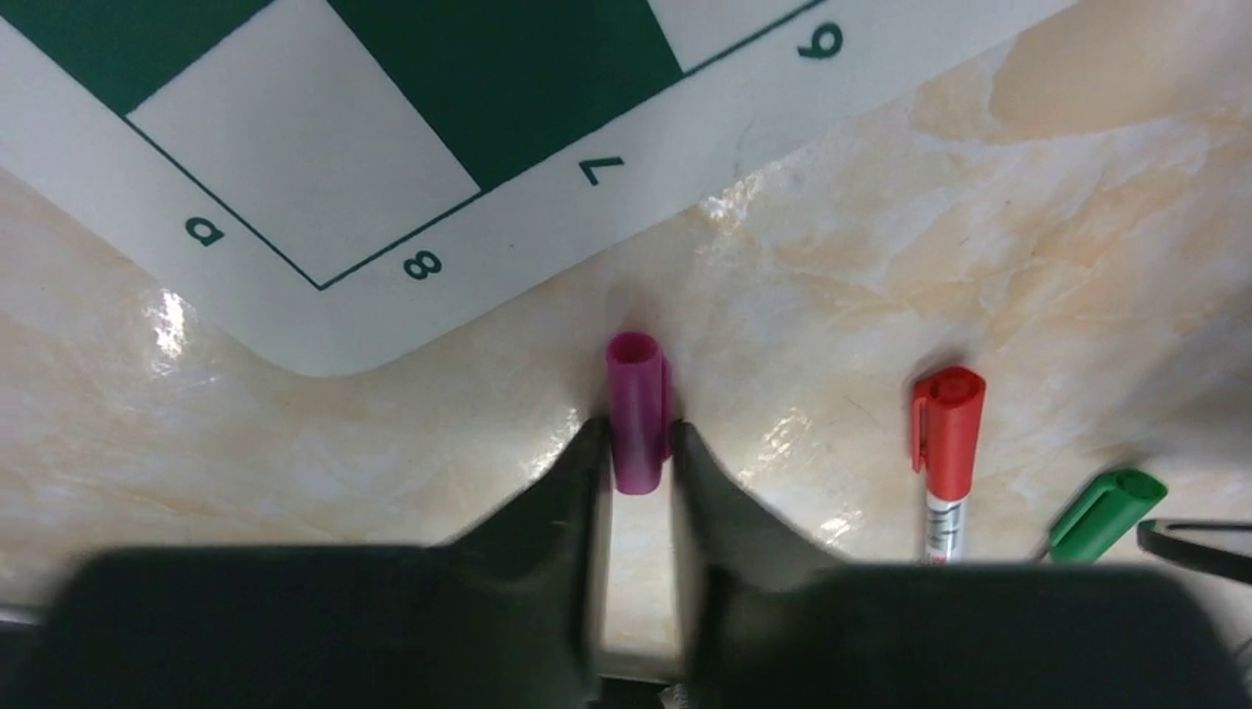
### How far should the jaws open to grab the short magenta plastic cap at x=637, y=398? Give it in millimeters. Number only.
14

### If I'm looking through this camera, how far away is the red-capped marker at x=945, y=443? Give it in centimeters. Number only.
14.7

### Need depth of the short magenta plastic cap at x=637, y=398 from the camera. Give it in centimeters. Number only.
12.9

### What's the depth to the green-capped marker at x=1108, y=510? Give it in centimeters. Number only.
18.0

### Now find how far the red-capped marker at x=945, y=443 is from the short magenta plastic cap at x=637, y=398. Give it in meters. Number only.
0.075

